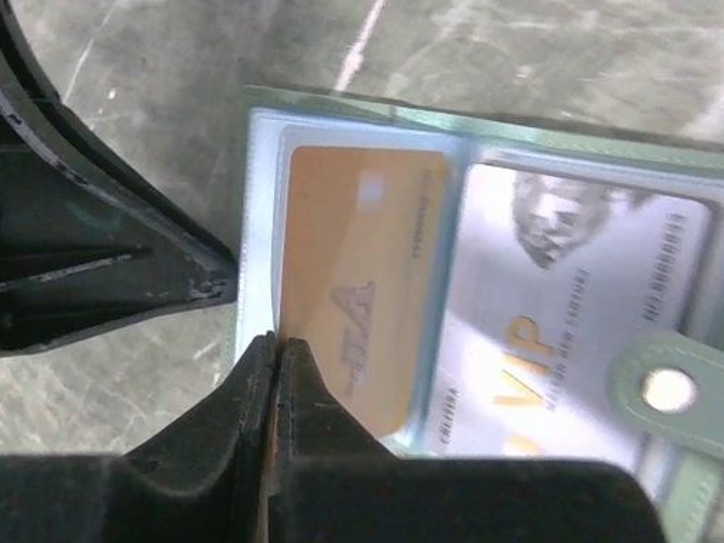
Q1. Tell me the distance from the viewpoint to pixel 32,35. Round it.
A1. About 27 cm.

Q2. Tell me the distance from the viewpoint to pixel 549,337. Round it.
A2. About 16 cm.

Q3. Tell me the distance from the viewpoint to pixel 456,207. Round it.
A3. About 17 cm.

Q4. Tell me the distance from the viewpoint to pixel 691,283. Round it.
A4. About 15 cm.

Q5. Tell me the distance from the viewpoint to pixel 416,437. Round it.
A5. About 19 cm.

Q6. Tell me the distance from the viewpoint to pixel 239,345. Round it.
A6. About 22 cm.

